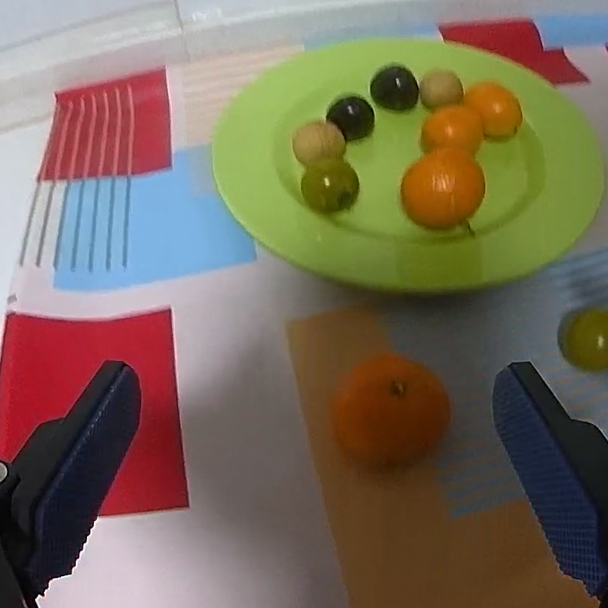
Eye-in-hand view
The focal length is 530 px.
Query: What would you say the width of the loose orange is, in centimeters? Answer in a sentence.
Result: A gripper closing on the loose orange needs an opening of about 4.2 cm.
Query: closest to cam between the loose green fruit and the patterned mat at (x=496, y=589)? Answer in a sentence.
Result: Between the loose green fruit and the patterned mat, the one more in the foreground is the patterned mat.
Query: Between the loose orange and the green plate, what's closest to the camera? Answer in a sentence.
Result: Looking at the loose orange and the green plate, the camera sits closer to the loose orange.
